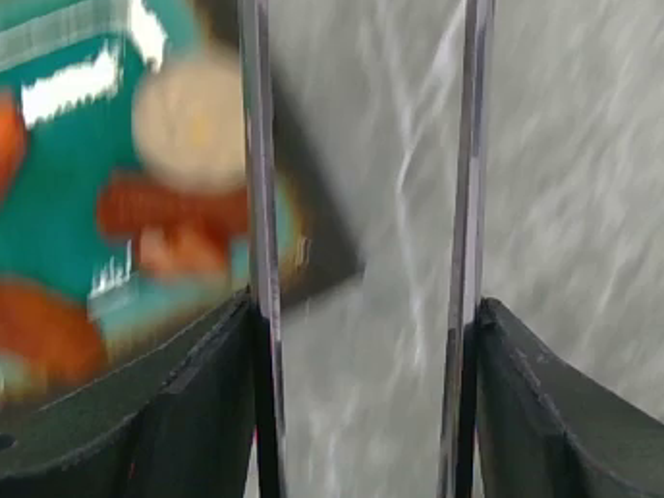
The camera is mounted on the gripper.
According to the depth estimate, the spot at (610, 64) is 405 mm from the camera.
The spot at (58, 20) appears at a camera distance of 331 mm.
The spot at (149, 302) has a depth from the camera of 362 mm.
